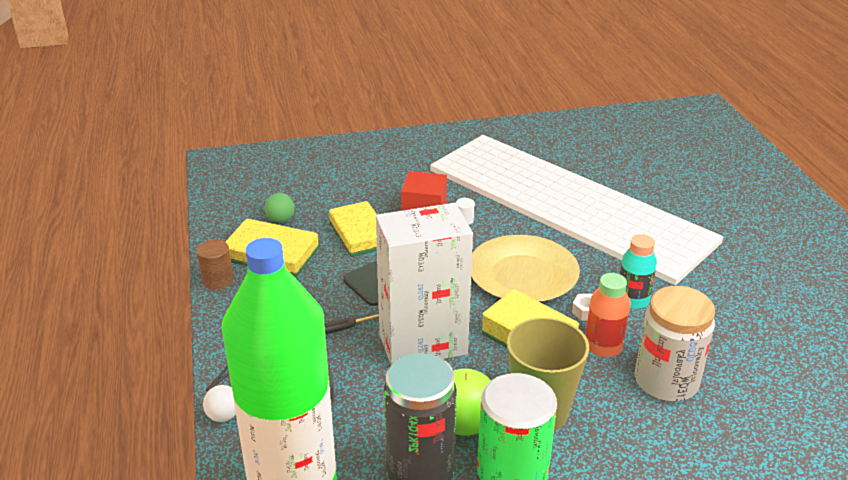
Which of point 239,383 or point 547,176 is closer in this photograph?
point 239,383

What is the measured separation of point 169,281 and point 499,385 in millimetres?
1827

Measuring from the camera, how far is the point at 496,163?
56.43 inches

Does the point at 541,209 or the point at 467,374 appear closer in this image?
the point at 467,374

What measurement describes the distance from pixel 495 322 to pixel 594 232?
260 millimetres

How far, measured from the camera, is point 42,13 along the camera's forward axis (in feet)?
12.360

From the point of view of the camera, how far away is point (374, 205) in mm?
1366

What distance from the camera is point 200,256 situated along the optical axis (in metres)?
1.175

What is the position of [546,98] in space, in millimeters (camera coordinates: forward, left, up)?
(3472, -466, 538)

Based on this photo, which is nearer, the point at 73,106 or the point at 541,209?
the point at 541,209

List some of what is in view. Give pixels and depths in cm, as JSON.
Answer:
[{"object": "cylinder", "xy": [466, 209], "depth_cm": 131.0}, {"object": "jar", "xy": [675, 343], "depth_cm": 98.3}]

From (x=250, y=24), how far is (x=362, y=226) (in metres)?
3.005

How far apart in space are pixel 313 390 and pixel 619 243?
1.959ft

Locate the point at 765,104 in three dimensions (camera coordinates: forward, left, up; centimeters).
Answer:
(343.6, -128.4, 51.0)

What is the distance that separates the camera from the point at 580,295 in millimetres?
1167

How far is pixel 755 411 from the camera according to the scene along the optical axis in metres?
1.027

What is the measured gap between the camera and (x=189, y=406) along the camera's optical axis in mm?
2165

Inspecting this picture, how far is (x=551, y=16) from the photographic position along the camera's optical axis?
162.75 inches
